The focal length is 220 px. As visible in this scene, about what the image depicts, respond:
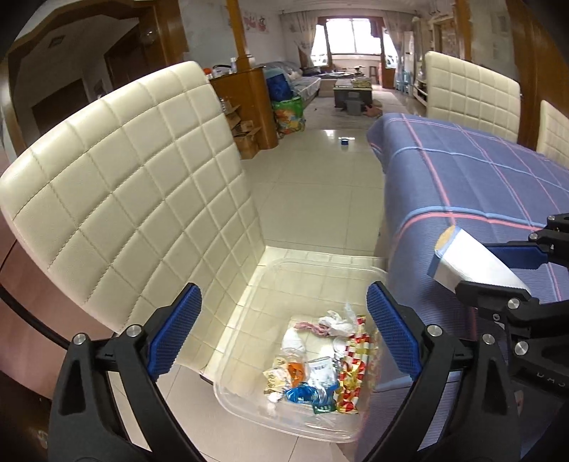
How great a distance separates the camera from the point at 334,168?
1739mm

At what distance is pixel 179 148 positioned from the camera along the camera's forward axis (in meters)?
0.295

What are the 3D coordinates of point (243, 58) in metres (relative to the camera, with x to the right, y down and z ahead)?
(-0.376, -1.595, 1.582)

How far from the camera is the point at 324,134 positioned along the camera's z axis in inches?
90.23

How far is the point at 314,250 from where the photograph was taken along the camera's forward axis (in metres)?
1.173

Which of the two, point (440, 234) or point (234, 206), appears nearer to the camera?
point (440, 234)

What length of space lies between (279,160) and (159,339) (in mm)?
2009

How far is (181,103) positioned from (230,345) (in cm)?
37.4

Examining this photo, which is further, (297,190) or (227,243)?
(297,190)

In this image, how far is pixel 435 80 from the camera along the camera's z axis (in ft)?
1.363

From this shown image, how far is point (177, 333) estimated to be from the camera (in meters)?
0.077

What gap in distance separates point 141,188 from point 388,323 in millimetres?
302

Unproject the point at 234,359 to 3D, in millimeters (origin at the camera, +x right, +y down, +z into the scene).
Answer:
(-72, 190, 272)

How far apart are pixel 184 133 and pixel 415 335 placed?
1.196 ft

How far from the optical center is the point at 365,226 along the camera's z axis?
1235 mm

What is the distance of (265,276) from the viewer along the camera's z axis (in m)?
0.364

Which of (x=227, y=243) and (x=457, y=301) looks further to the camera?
(x=227, y=243)

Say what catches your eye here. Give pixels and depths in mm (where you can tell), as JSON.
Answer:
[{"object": "quilted cream chair", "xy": [117, 192], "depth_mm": 212}, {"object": "clear plastic bin", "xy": [248, 405]}]
